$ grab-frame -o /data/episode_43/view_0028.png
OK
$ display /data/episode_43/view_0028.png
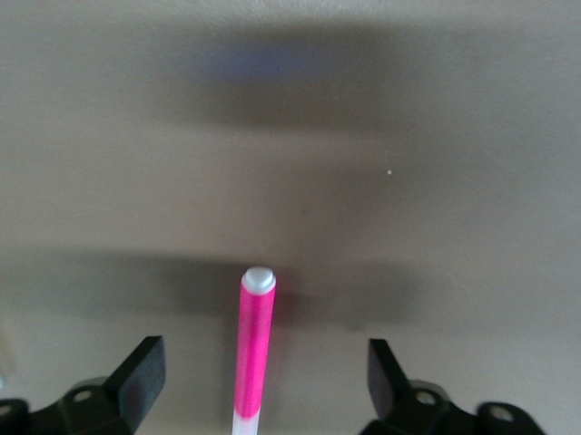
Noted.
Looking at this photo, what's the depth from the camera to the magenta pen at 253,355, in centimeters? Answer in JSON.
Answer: {"answer_cm": 17.9}
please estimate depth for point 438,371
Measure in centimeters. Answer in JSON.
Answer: {"answer_cm": 19.3}
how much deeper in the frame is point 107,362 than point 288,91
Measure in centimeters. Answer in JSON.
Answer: {"answer_cm": 6.7}
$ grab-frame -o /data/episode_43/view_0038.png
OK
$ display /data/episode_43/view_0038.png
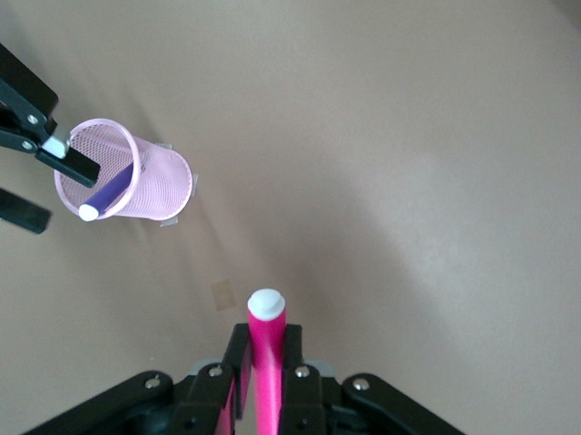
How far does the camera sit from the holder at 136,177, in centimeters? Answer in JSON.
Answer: {"answer_cm": 29.5}
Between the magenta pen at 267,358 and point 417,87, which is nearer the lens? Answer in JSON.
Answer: {"answer": "magenta pen at 267,358"}
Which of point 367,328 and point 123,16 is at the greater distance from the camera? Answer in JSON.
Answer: {"answer": "point 123,16"}
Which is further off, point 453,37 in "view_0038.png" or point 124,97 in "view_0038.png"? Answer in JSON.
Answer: {"answer": "point 124,97 in \"view_0038.png\""}
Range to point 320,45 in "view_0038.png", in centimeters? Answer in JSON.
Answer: {"answer_cm": 36.0}
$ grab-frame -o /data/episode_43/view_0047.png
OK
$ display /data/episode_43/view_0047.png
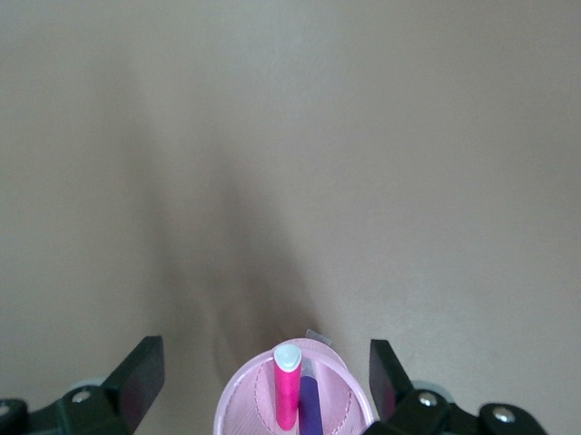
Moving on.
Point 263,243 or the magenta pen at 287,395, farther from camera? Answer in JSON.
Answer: {"answer": "point 263,243"}
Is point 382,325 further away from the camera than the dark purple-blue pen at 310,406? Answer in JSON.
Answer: {"answer": true}
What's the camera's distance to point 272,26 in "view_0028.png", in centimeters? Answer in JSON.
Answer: {"answer_cm": 12.0}
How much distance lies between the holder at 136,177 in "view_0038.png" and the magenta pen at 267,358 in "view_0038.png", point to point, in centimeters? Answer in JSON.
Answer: {"answer_cm": 21.3}
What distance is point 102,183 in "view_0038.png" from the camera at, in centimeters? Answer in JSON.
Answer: {"answer_cm": 33.7}
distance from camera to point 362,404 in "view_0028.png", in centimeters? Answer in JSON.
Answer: {"answer_cm": 20.7}
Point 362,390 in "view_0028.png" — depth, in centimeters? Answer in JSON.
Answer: {"answer_cm": 20.1}
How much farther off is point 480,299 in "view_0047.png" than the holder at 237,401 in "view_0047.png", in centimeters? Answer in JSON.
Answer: {"answer_cm": 8.0}
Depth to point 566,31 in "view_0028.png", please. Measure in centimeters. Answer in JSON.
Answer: {"answer_cm": 11.8}
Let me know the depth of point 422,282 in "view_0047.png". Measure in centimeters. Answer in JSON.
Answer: {"answer_cm": 29.4}
